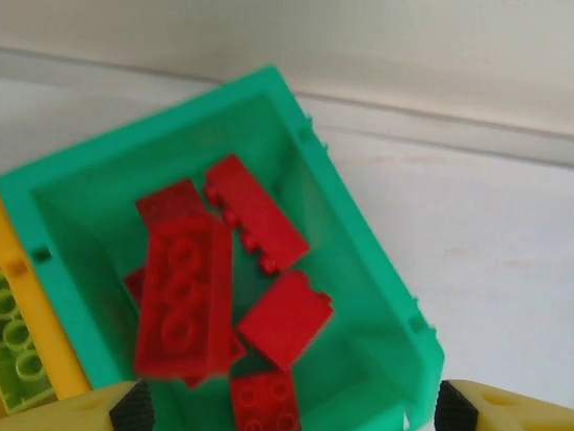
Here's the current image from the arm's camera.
What about the green bin @ 139,123, within 7.1 cm of the jaw tips? True or false? False
Tell me how far the end effector's fingertips are from the lime brick @ 15,333. Report lengths in centimeters. 16.3
I need to know whether the long red brick @ 186,297 is less than 20 cm from the hand's fingertips. True or false? True
